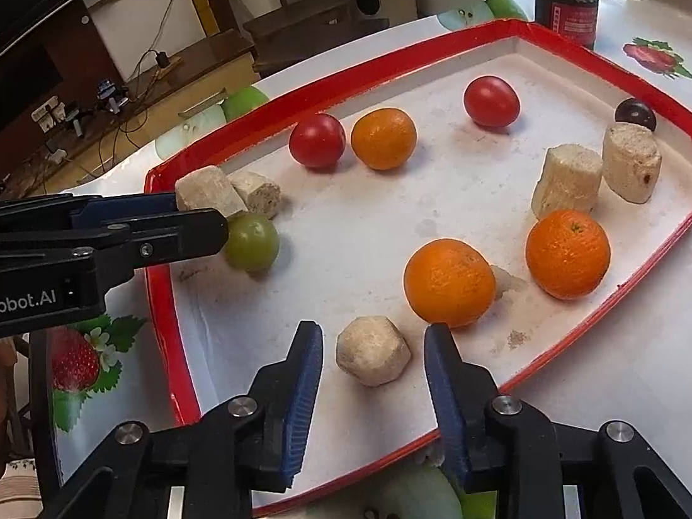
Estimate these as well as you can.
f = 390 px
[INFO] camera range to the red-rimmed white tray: 19 centimetres
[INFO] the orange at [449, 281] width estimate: 3 centimetres
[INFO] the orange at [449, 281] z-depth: 13 centimetres
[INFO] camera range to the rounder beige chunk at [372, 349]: 13 centimetres
